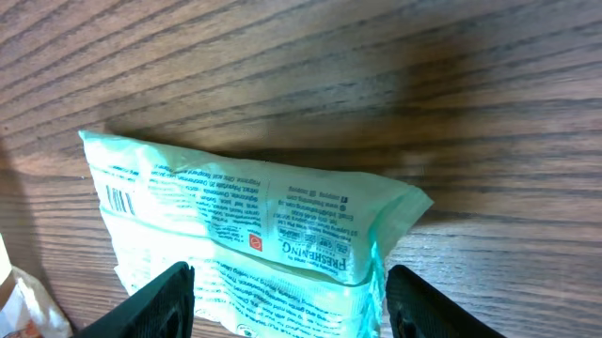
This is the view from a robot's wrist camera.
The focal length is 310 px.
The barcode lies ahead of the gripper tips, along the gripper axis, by 3 cm.
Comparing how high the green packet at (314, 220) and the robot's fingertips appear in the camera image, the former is higher.
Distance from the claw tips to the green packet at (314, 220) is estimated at 2 cm.
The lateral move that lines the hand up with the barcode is 7 cm to the left.
